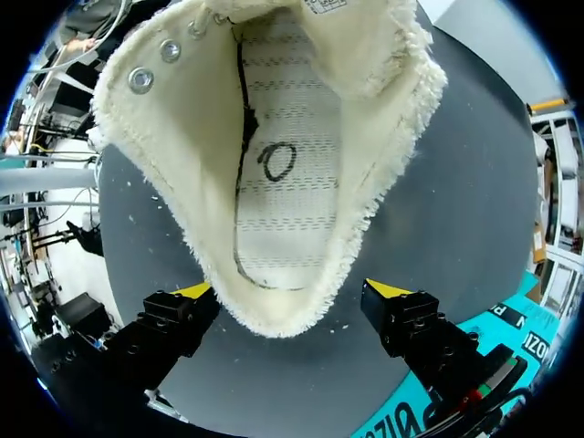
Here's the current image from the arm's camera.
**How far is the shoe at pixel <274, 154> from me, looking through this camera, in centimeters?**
11.3 cm.

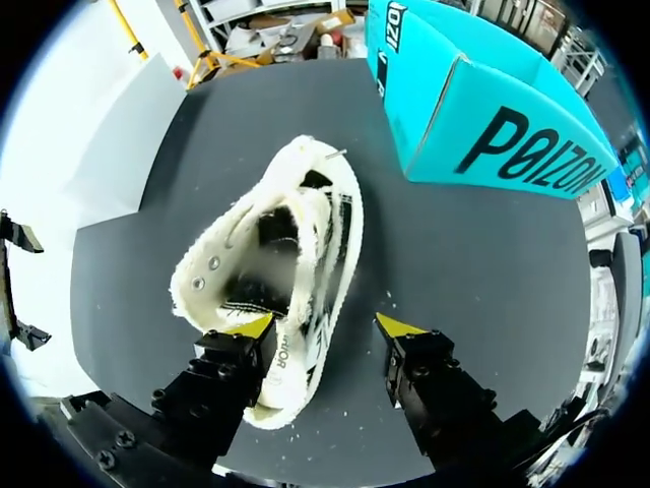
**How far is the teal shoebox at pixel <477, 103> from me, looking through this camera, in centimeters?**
10.0 cm.

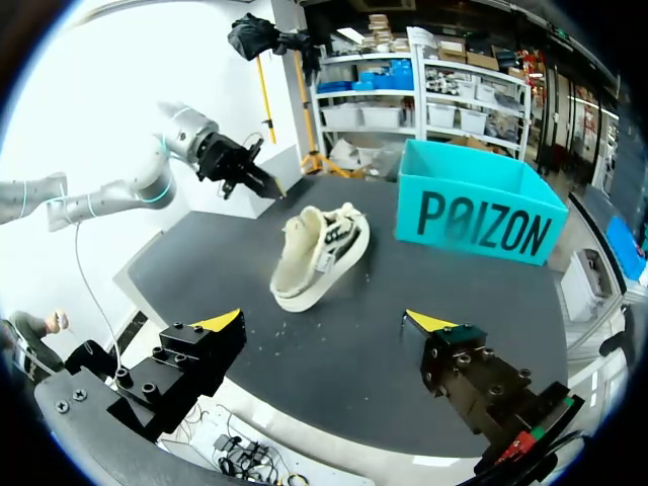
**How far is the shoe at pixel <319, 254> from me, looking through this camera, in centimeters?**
34.2 cm.

